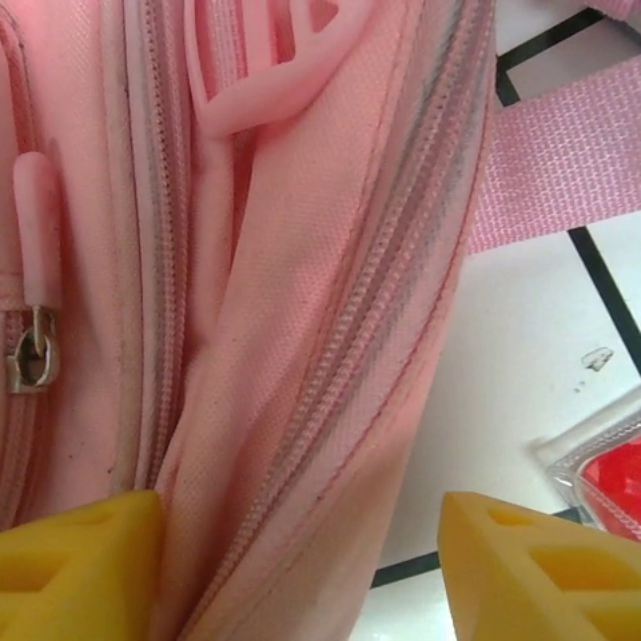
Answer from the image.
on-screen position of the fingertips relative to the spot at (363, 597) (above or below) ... above
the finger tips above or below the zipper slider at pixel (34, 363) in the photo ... below
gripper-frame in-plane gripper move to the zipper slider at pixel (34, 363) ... left: 5.1 cm and up: 2.1 cm
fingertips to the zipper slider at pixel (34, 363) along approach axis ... 1.7 cm
